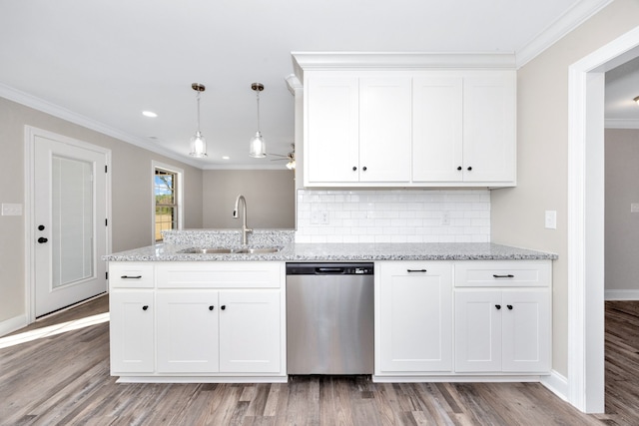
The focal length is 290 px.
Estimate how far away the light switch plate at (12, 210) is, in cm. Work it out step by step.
Edges: (0, 209), (22, 209)
Physical size ≈ 22.3 cm
Apparent size = 22 - 0 = 22 px
Distance = focal length · physical size / apparent size = 290 · 22.3 / 22 = 294.0 cm
